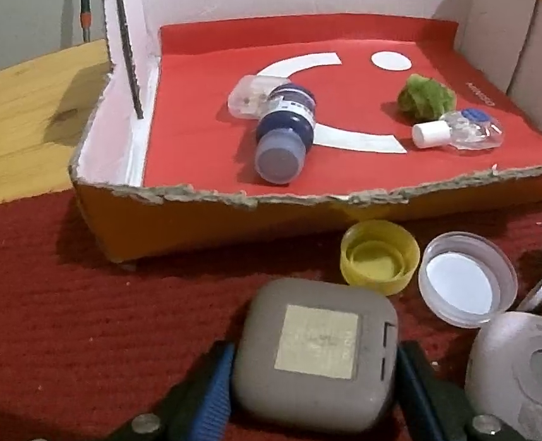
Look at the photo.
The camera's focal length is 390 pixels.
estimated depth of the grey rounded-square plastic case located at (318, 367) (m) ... 0.103
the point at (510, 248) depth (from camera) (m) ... 0.155
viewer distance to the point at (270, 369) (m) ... 0.103
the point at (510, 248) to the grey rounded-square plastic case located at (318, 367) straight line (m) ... 0.114
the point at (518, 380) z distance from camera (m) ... 0.092
